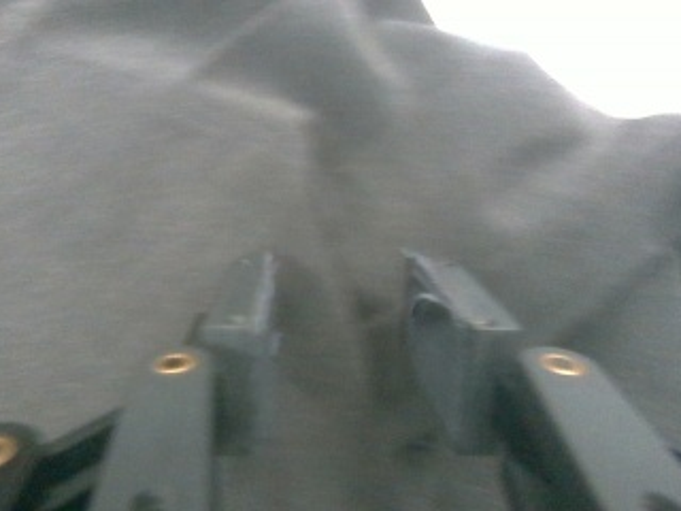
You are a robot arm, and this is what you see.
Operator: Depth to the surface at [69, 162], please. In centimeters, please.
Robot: 13.6 cm
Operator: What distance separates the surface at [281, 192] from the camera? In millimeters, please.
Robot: 129 mm
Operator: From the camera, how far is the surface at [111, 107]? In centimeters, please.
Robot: 14.7 cm
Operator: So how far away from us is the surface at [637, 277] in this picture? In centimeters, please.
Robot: 12.4 cm
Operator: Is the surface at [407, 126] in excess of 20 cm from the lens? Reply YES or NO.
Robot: NO
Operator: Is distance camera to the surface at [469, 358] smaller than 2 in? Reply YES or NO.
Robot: NO
